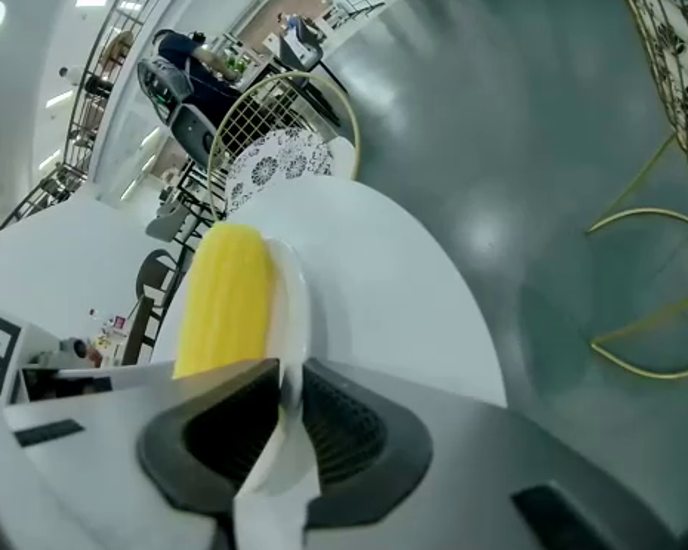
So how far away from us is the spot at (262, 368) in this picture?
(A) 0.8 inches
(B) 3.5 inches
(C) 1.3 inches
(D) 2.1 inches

(B) 3.5 inches

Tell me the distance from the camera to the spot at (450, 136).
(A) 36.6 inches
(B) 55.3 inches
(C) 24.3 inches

(A) 36.6 inches

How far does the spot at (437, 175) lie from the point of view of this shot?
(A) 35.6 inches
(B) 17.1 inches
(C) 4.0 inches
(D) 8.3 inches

(A) 35.6 inches

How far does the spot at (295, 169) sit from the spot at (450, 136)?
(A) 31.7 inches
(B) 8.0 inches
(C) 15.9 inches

(A) 31.7 inches

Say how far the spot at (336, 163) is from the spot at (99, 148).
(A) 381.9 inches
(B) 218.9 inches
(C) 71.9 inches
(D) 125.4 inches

(B) 218.9 inches

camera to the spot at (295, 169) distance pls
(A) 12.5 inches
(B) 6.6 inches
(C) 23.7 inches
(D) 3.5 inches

(C) 23.7 inches

